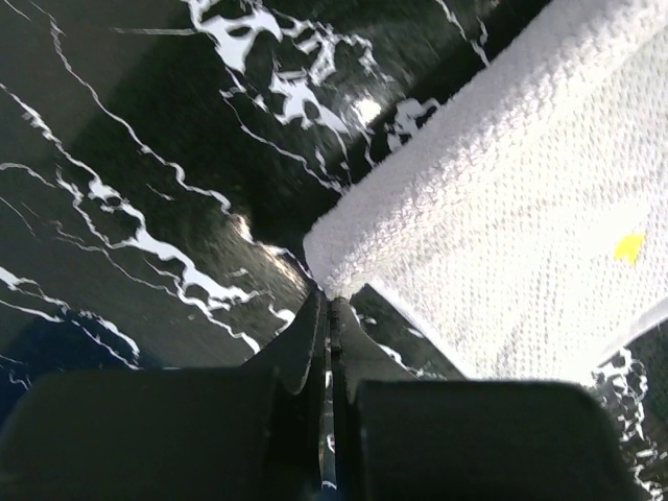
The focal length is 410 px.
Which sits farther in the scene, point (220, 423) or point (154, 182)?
point (154, 182)

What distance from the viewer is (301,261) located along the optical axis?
0.685ft

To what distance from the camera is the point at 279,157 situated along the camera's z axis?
189 millimetres

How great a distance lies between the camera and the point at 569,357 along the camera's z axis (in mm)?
252

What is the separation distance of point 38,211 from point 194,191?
7.1 centimetres

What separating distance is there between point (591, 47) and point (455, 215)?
8.8 centimetres

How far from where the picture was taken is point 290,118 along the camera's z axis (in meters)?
0.183

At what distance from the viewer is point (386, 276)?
0.206 meters

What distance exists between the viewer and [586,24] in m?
0.125

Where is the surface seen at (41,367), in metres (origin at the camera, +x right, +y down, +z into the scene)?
(-0.155, 0.060, 0.212)

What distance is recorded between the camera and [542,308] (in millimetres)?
231

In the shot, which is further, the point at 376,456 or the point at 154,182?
the point at 154,182

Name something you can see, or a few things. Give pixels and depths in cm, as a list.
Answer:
- towel [501,209]: 20.2 cm

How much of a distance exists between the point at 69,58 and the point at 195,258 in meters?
0.098

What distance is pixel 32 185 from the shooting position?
18.0 centimetres

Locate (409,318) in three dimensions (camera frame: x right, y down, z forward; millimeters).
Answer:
(40, 35, 222)

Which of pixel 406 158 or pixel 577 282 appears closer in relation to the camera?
pixel 406 158

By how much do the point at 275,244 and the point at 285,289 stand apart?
0.083 ft
